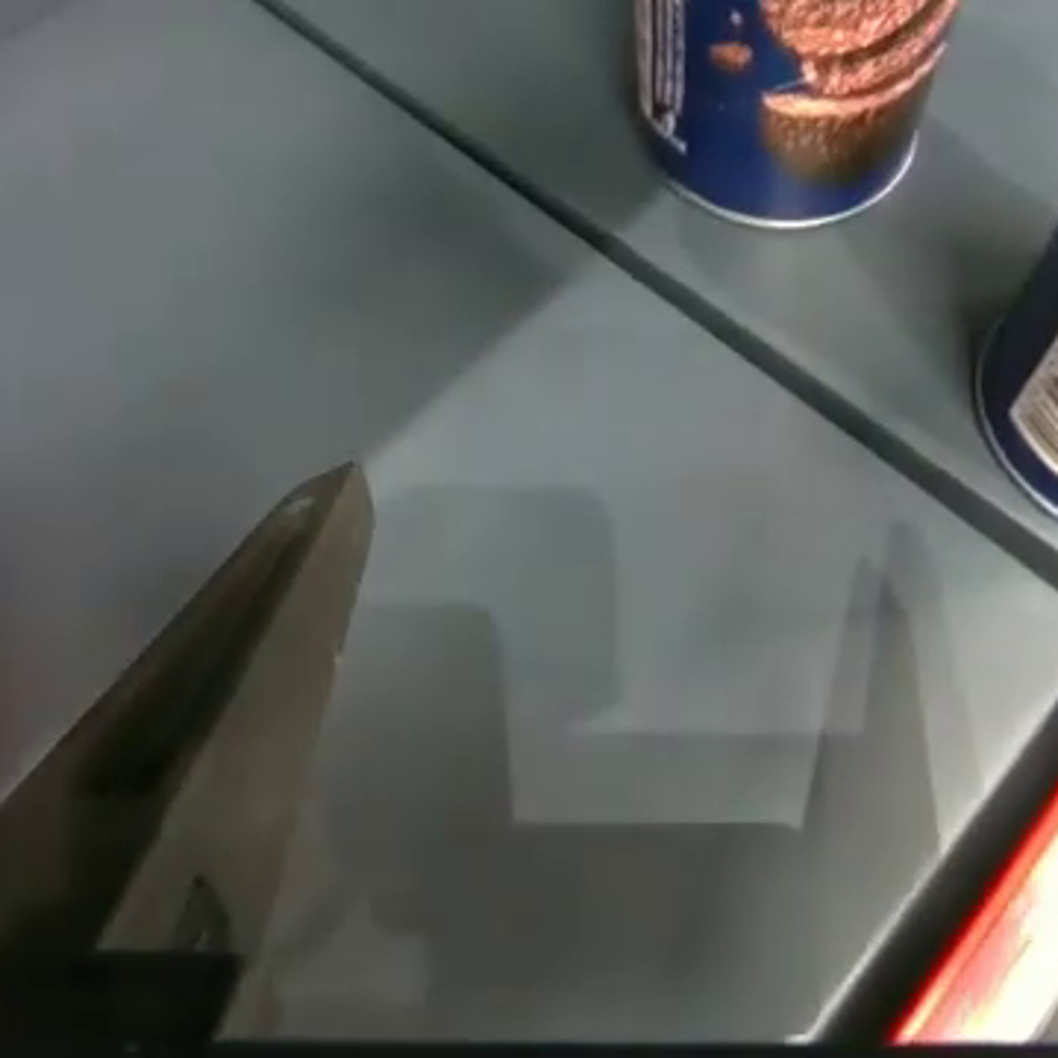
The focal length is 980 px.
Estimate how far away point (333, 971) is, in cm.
16.6
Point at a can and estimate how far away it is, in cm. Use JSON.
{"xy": [786, 83], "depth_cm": 19.5}
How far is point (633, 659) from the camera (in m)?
0.189
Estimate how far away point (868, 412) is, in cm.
21.1
